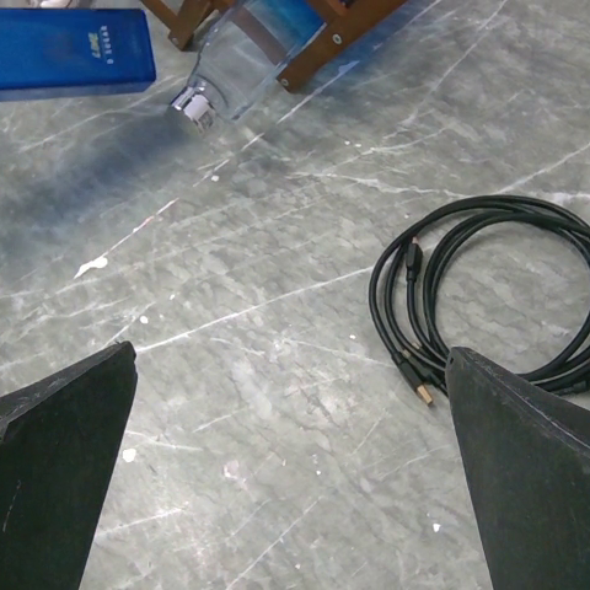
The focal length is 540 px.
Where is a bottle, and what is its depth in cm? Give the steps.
Location: (264, 31)
Edge pixels: (210, 32), (270, 85)
Apparent size = sqrt((270 - 210)**2 + (85 - 32)**2) = 80 px
Physical size ~ 5.9 cm
Depth = focal length * physical size / apparent size = 540 * 5.9 / 80 = 39.8 cm
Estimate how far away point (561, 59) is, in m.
0.447
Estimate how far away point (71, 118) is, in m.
0.570
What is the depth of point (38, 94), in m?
0.428
